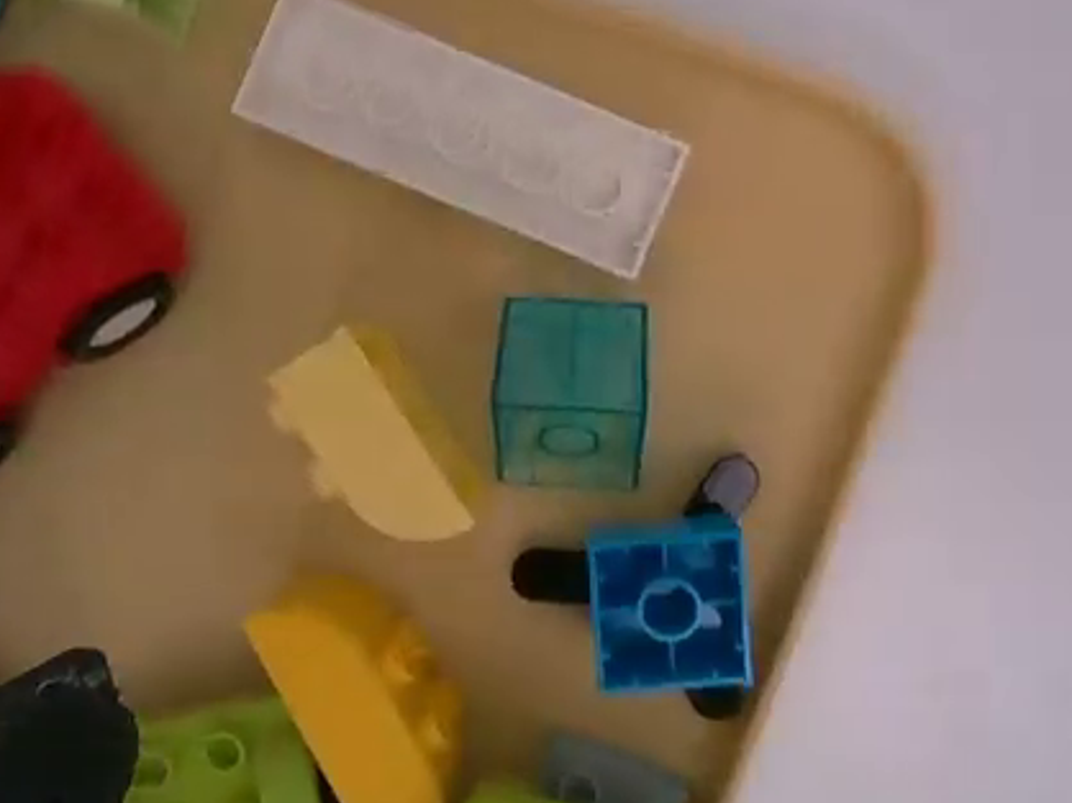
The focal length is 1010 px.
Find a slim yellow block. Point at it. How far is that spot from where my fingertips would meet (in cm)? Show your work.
Where the fingertips would meet: pixel (606, 712), depth ≈ 9.5 cm
Slim yellow block: pixel (350, 660), depth ≈ 20.5 cm
Ahead = object depth − fingertip depth = 20.5 − 9.5 = 11.0 cm
Right of the fingertips ≈ -5.2 cm
Down from the fingertips ≈ 3.0 cm
Distance = √(ahead² + right² + down²) = √(11.0² + (-5.2)² + 3.0²) = 12.5 cm
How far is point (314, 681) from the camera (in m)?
0.205
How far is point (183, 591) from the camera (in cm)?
23.6
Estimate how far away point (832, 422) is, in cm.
23.1
